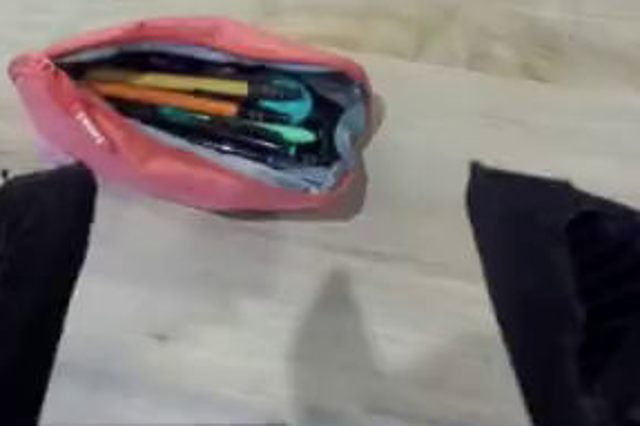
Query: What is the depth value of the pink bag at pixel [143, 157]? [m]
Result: Somewhere near 0.468 m.
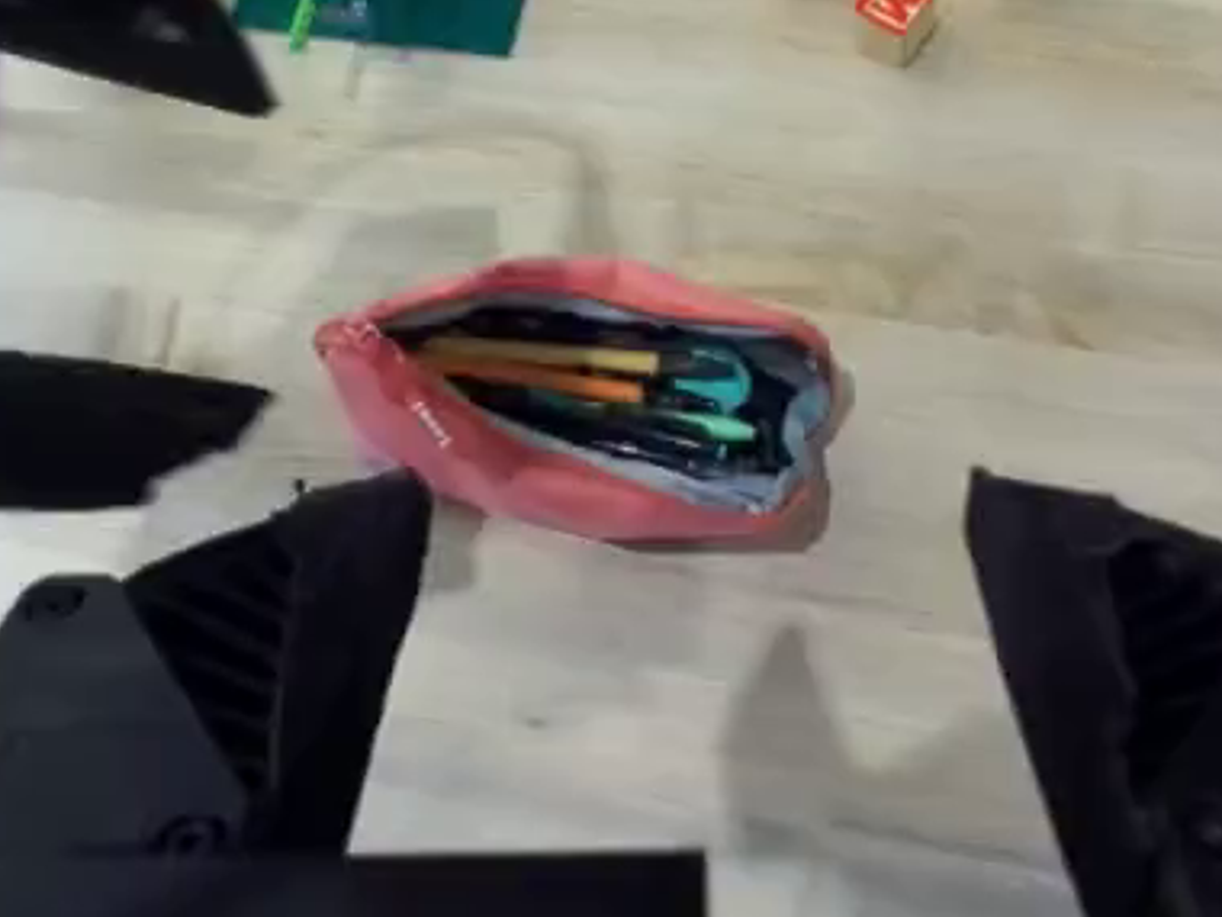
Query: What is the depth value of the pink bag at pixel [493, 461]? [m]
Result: Somewhere near 0.470 m.
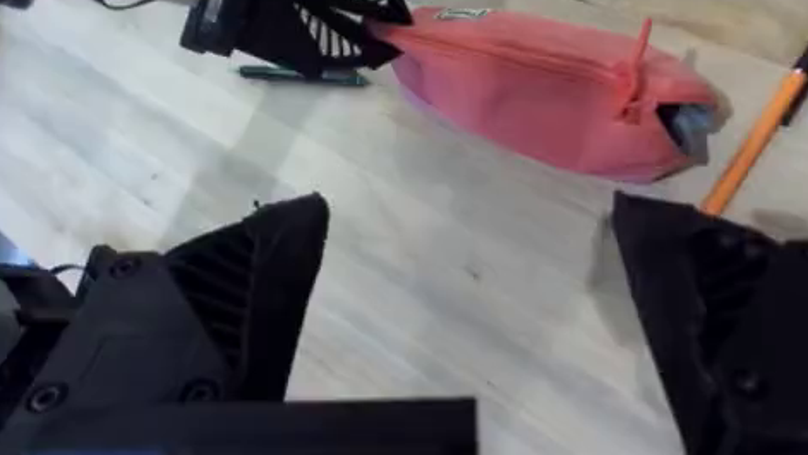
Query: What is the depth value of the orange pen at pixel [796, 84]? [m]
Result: Somewhere near 0.369 m.
